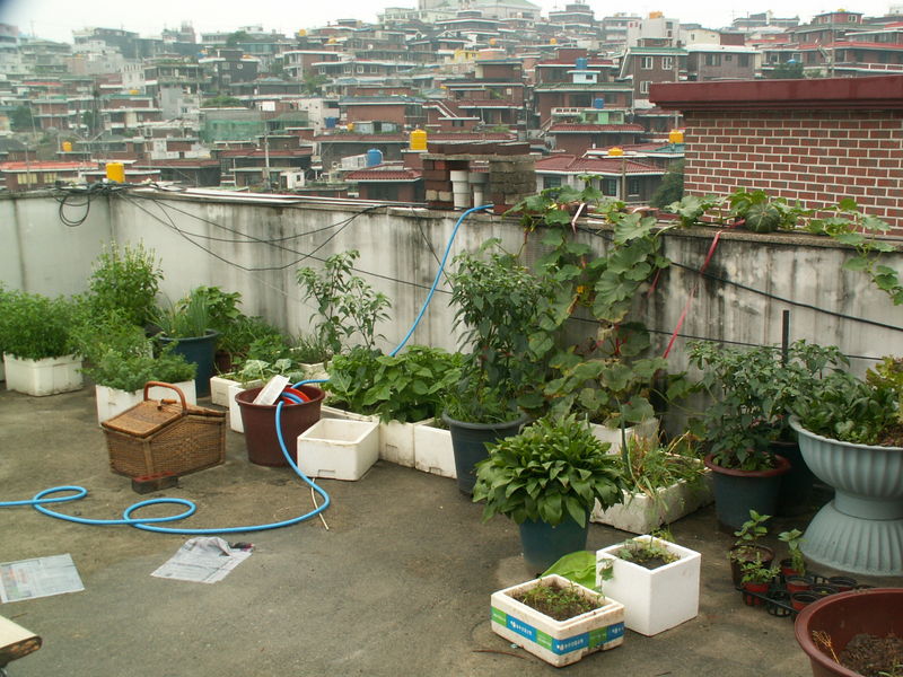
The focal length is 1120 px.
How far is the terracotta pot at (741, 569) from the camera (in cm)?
393.3
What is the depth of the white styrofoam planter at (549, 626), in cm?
356.6
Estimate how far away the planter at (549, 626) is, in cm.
356.6
